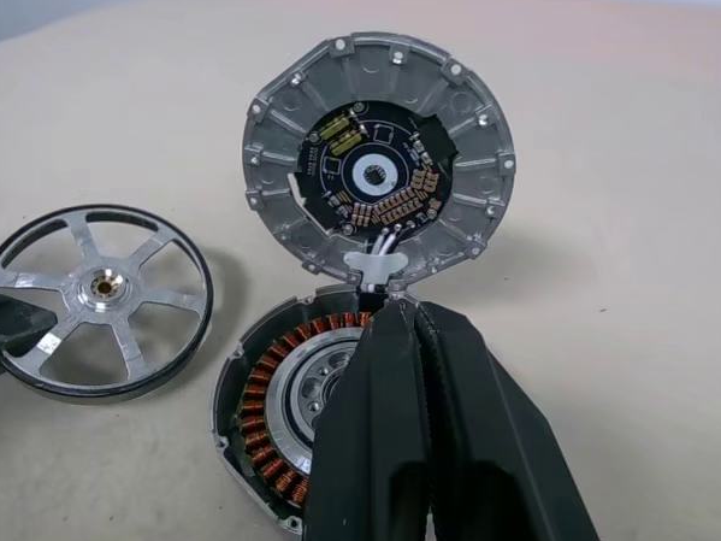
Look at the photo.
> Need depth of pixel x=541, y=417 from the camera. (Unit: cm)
6.7 cm.
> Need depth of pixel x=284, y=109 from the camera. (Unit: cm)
15.4 cm.
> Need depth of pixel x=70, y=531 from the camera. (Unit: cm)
15.6 cm.
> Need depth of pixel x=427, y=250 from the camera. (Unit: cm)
18.0 cm.
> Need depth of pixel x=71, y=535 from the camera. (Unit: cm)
15.6 cm.
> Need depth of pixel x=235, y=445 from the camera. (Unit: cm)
15.5 cm.
